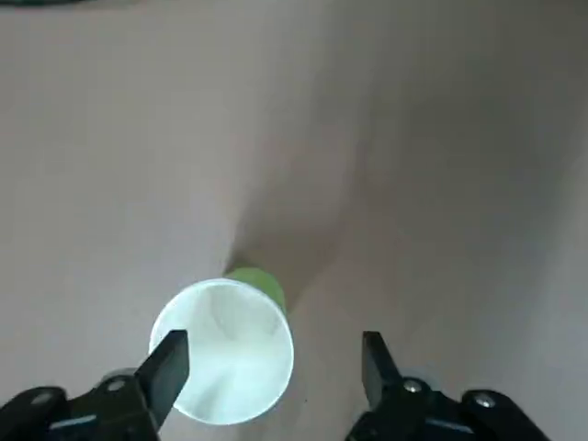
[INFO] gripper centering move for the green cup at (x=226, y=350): 4 cm to the left, 4 cm down.
